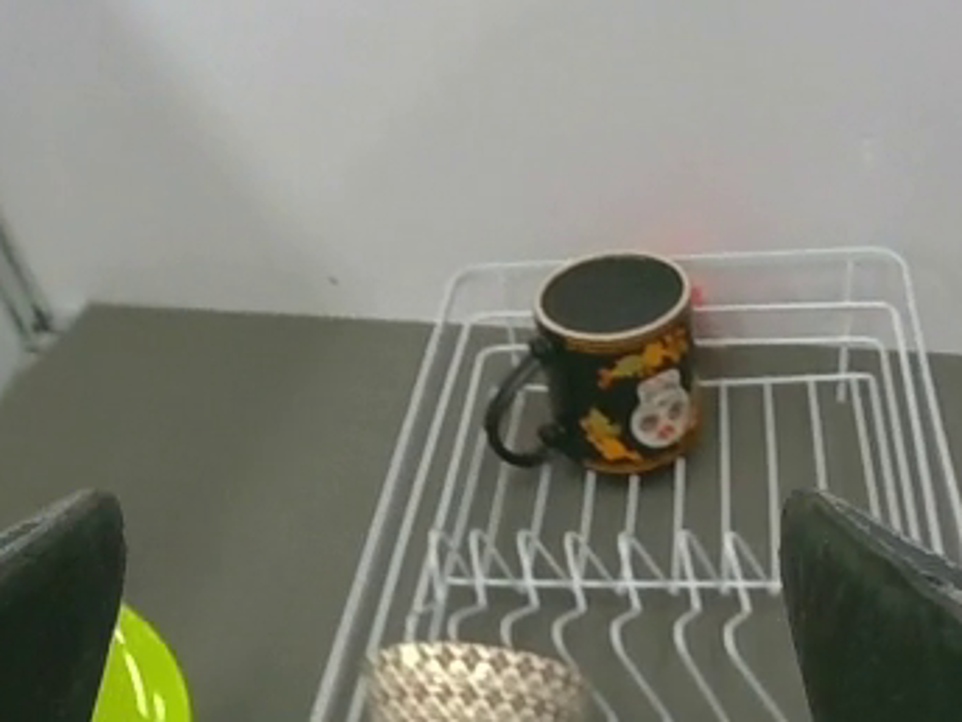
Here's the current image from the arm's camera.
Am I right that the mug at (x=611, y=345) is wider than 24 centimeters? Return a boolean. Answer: false
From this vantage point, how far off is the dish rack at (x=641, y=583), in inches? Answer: It's 26.6 inches away.
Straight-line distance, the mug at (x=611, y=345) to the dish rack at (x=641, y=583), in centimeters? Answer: ~14.8 centimeters
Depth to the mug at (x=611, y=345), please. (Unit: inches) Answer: Close to 26.6 inches.
